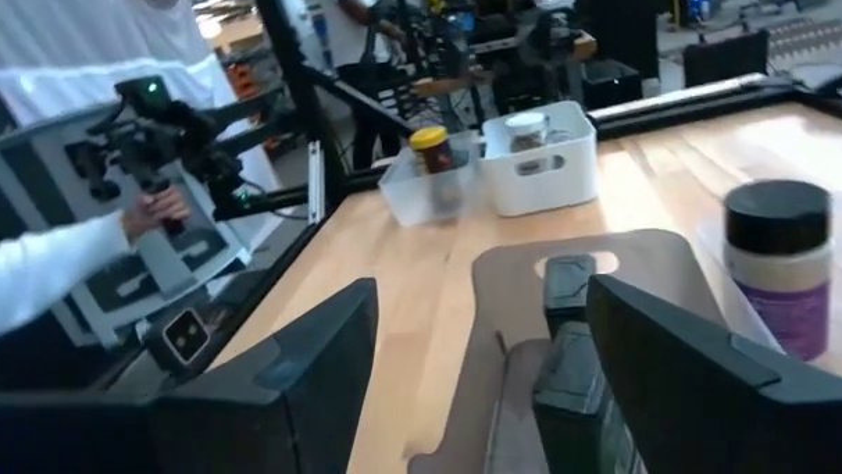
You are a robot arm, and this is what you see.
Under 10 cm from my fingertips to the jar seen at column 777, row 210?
No.
